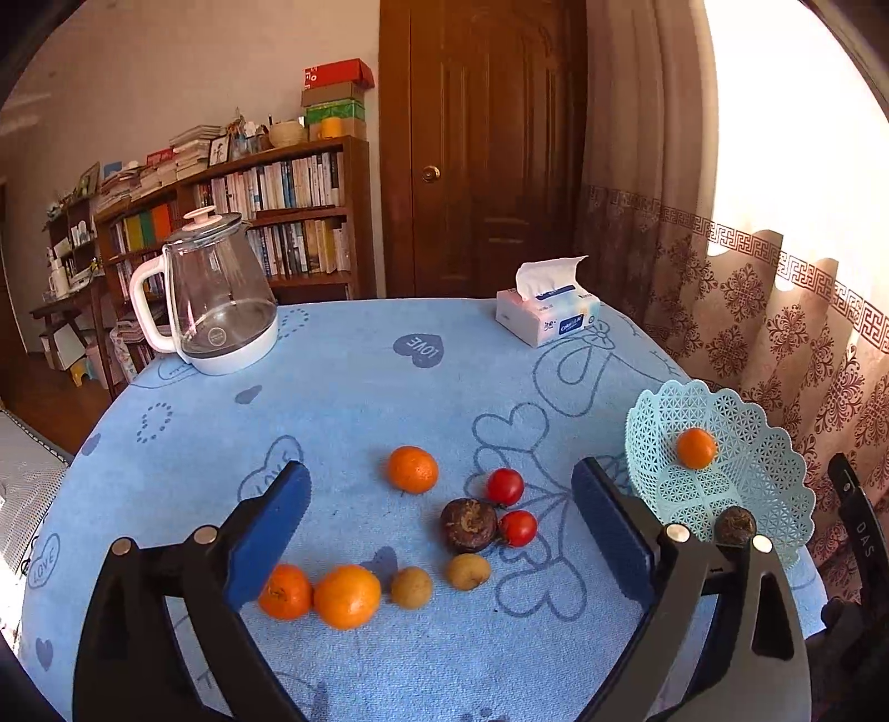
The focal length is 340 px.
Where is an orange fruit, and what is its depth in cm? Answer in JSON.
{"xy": [347, 595], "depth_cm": 15.8}
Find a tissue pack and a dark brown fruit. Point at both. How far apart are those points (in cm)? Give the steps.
Tissue pack: pixel (548, 304), depth: about 42.2 cm
Dark brown fruit: pixel (467, 520), depth: about 21.5 cm
Offset across the image: about 22.0 cm
Depth offset = 42.2 - 21.5 = 20.7 cm
Total distance = sqrt(offset across the image^2 + depth offset^2) = sqrt(22.0^2 + 20.7^2) = 30.2 cm
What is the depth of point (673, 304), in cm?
86.7
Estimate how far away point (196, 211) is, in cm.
30.6
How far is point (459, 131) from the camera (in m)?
1.10
